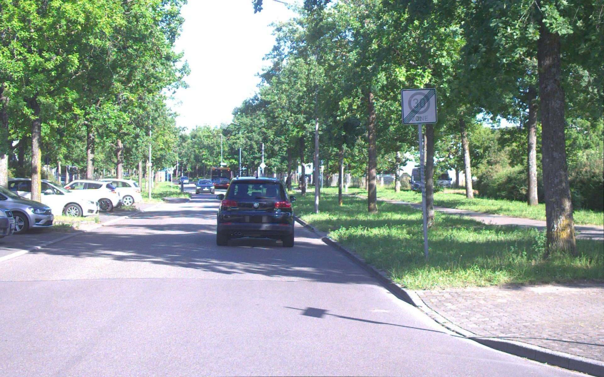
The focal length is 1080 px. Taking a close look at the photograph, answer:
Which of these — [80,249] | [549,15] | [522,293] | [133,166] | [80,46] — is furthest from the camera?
[133,166]

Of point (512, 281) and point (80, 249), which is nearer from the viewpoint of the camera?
point (512, 281)

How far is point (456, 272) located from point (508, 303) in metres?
2.05

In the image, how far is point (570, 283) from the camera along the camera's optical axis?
15058 mm

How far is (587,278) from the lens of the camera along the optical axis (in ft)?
49.7

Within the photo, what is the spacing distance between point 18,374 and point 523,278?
8.52 metres

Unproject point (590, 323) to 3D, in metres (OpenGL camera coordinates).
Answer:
(3.20, -1.52, -11.87)

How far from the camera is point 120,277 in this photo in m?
17.6

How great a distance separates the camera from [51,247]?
25.8 m

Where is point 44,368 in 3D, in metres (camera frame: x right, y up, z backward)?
(-2.11, -1.51, -8.90)

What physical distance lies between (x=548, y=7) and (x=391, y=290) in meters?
4.72

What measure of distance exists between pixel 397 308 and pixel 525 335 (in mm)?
2767

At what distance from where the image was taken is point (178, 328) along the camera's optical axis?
37.2 feet

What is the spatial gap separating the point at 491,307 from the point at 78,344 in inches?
219

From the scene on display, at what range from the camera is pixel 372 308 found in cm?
1397

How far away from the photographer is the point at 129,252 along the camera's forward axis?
23.4m

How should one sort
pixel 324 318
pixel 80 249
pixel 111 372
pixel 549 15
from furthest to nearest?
1. pixel 80 249
2. pixel 549 15
3. pixel 324 318
4. pixel 111 372

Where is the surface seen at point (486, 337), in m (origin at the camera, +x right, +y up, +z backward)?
(1.94, -1.58, -11.22)

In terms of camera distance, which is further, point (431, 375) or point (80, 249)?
point (80, 249)

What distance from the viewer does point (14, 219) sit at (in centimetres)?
2579

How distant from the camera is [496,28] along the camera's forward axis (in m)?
16.1

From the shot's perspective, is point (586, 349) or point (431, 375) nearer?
point (431, 375)

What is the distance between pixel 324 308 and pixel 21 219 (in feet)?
47.4
